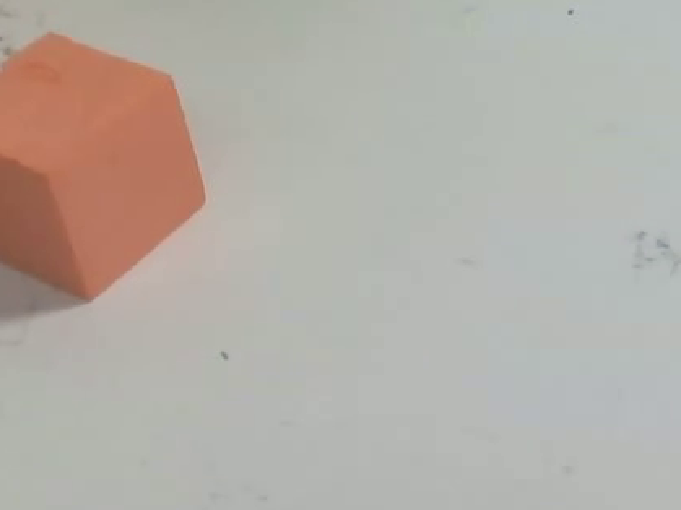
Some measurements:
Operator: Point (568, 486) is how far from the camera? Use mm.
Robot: It's 266 millimetres away.
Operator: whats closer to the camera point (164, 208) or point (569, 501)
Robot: The nearer one is point (569, 501).
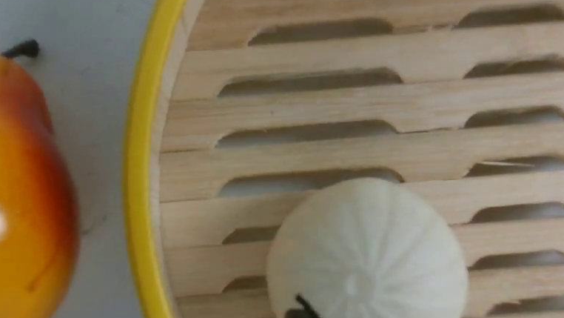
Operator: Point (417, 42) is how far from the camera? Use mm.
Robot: It's 196 millimetres away.
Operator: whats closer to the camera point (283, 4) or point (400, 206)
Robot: The nearer one is point (400, 206).
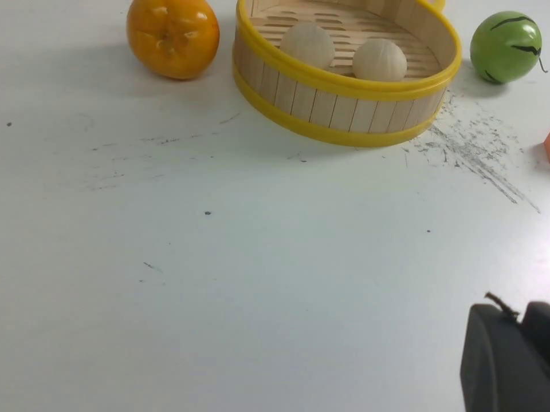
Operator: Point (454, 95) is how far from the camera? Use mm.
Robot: It's 559 millimetres away.
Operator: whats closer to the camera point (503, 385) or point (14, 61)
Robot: The nearer one is point (503, 385).
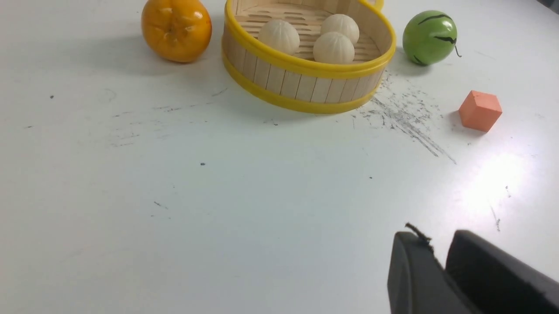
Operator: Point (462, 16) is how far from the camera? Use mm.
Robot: It's 765 millimetres away.
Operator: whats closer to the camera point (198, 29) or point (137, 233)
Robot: The nearer one is point (137, 233).
